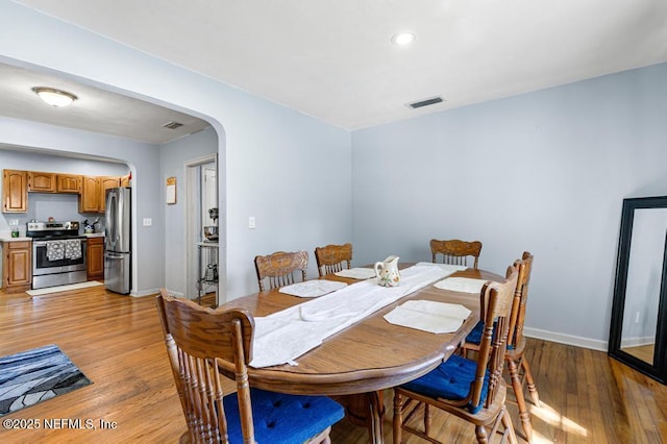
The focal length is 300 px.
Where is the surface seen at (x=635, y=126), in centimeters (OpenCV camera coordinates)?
(262, -83, 258)

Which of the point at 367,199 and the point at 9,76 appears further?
the point at 367,199

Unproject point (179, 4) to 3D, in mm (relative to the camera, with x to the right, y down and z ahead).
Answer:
(-895, -1265, 1730)

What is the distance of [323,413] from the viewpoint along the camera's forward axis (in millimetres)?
1119

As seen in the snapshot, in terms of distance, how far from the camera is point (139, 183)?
476 centimetres

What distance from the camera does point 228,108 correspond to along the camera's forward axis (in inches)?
108

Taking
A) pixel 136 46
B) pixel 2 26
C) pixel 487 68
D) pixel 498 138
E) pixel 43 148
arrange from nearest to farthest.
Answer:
pixel 2 26, pixel 136 46, pixel 487 68, pixel 498 138, pixel 43 148

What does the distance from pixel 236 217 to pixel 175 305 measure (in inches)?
79.0

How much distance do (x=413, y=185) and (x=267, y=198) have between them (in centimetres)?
185

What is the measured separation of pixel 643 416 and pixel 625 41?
2.51 m

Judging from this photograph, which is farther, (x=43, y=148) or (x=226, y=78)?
(x=43, y=148)

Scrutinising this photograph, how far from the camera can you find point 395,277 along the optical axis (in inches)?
74.4

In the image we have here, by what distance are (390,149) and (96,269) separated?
20.1 feet

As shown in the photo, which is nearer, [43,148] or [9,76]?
[9,76]

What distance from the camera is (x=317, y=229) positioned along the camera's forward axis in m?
3.82

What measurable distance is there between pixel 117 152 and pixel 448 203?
480 centimetres

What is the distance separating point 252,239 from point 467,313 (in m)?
2.13

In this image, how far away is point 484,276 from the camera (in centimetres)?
228

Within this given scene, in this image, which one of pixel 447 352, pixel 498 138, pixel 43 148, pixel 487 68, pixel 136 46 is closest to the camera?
pixel 447 352

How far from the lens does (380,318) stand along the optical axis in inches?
54.5

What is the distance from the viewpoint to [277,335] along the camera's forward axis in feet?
3.82

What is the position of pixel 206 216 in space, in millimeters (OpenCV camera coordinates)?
(-2000, -91, 4695)

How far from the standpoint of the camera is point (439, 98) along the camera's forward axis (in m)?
3.17
